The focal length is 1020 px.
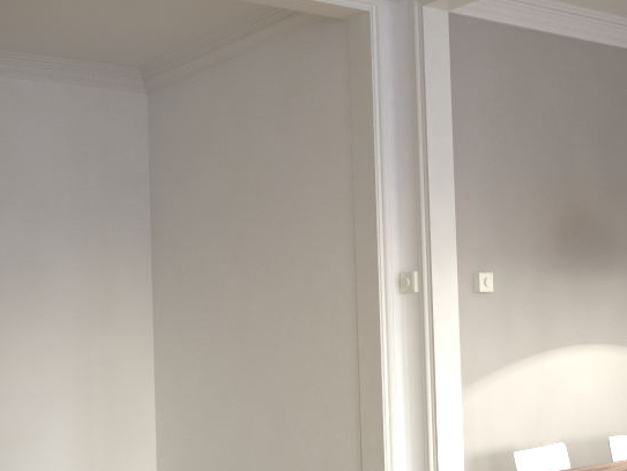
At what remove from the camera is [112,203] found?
5685mm

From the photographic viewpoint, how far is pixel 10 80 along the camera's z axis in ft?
17.7

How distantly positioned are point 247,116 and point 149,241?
1.16 meters

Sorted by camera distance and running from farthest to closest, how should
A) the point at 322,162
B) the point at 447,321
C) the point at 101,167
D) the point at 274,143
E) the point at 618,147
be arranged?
the point at 101,167, the point at 618,147, the point at 274,143, the point at 322,162, the point at 447,321

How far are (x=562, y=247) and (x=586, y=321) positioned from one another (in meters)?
0.38

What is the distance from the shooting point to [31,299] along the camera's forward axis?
5.35m

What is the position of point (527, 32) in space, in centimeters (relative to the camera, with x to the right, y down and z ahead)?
(99, -94, 487)

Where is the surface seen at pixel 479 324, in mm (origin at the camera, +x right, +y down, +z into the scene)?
(731, 396, 4533)

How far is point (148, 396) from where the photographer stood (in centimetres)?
571

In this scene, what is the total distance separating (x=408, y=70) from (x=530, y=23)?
88 cm

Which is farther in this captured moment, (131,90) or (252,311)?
(131,90)

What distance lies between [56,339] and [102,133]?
1178 mm

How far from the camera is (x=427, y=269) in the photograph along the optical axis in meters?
4.19

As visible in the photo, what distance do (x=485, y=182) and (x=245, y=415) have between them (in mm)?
1608

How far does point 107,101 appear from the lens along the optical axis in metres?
5.72

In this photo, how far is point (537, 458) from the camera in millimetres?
4274

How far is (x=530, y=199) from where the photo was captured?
15.7 feet

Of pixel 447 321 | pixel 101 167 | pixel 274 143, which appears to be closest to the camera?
pixel 447 321

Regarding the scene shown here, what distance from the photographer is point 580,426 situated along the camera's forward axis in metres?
4.88

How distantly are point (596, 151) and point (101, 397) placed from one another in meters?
2.89

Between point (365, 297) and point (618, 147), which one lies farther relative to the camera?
point (618, 147)

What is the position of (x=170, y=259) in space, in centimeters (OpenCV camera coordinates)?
(-79, 13, 563)

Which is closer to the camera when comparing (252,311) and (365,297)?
(365,297)
